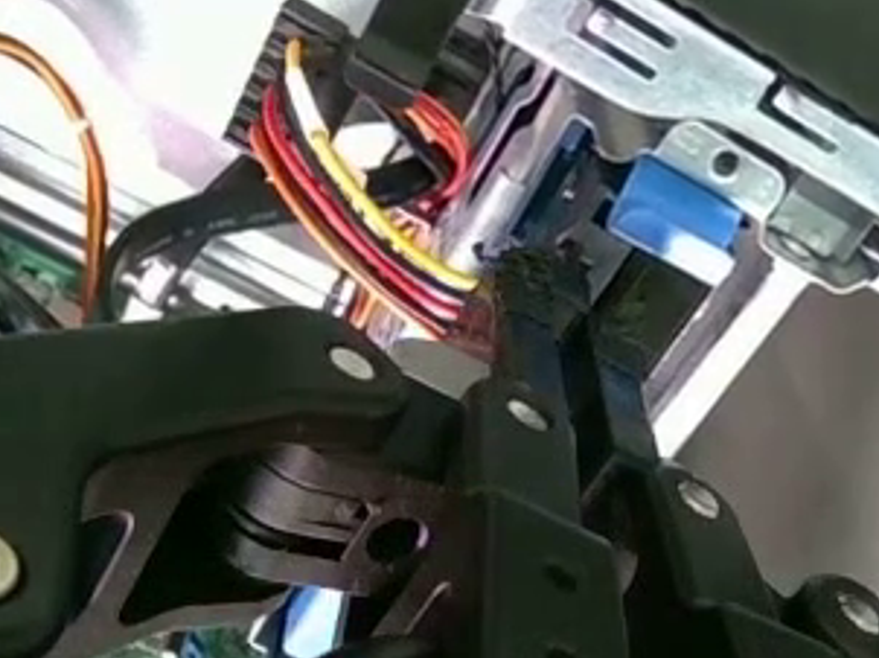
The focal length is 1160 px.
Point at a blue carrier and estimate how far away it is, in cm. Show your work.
Position in the image: (682, 216)
Edge pixels: (619, 189), (735, 249)
Apparent size = √((735 − 619)² + (249 − 189)²) = 131 px
Real size ≈ 1.7 cm
Depth = focal length × real size ÷ apparent size = 1160 × 1.7 ÷ 131 = 15.1 cm
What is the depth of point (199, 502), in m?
0.11
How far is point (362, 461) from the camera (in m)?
0.11
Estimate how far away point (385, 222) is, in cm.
15.6
